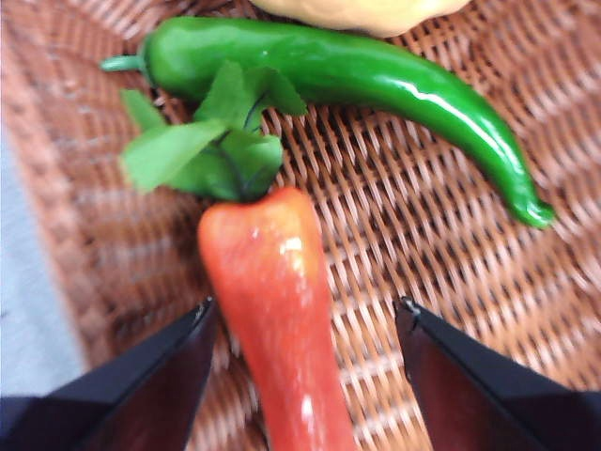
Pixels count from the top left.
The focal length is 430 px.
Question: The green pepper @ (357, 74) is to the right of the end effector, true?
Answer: Yes.

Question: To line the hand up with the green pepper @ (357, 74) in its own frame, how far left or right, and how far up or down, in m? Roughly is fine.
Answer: 0.02 metres right; 0.07 metres up.

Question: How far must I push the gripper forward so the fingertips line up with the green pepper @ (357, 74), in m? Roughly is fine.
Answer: Around 0.05 metres.

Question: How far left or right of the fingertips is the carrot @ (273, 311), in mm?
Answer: 11 millimetres left.

